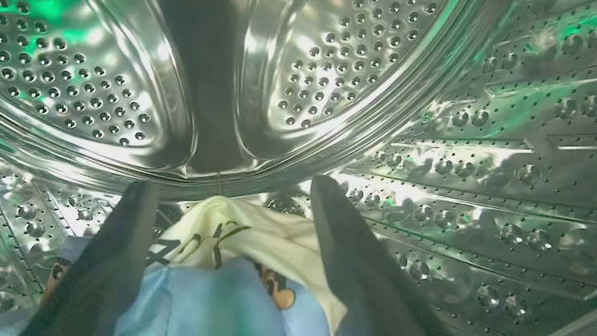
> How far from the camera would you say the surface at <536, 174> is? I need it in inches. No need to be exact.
11 inches
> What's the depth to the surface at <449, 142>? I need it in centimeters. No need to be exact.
33 centimeters
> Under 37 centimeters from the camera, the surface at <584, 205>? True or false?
true
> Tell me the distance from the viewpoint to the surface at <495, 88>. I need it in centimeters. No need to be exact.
31 centimeters
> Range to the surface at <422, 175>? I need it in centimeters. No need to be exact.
33 centimeters
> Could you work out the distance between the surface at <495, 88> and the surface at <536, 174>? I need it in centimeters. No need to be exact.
7 centimeters
